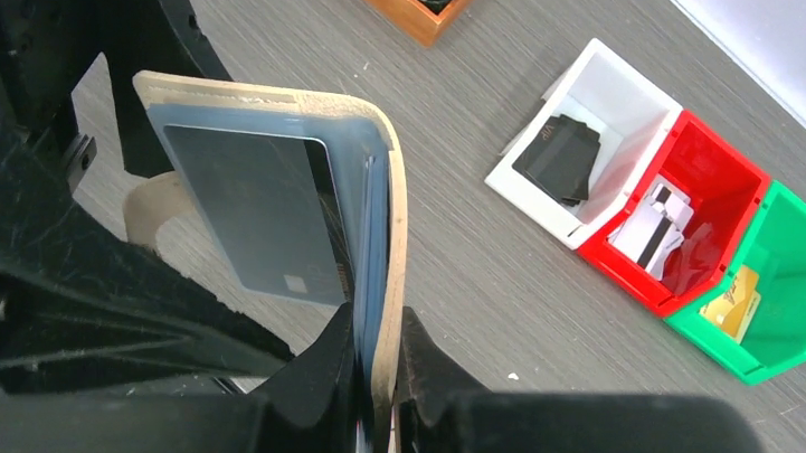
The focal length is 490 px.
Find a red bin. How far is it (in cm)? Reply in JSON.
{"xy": [698, 161], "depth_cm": 52.8}
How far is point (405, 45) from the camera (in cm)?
54.4
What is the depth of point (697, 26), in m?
0.621
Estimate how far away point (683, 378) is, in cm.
53.1
